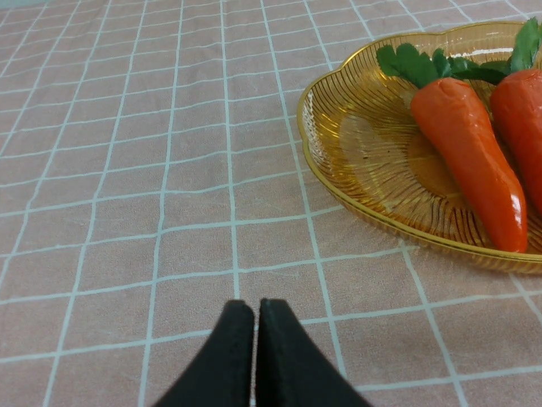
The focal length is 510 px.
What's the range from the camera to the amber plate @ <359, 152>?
About 358 millimetres.
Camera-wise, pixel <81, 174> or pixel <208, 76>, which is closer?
Pixel <81, 174>.
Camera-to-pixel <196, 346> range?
About 255 millimetres.
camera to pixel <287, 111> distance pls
About 415 millimetres.
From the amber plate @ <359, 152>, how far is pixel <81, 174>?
About 206 millimetres.
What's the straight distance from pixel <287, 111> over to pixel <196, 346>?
About 223 millimetres.
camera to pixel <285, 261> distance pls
About 292 millimetres.
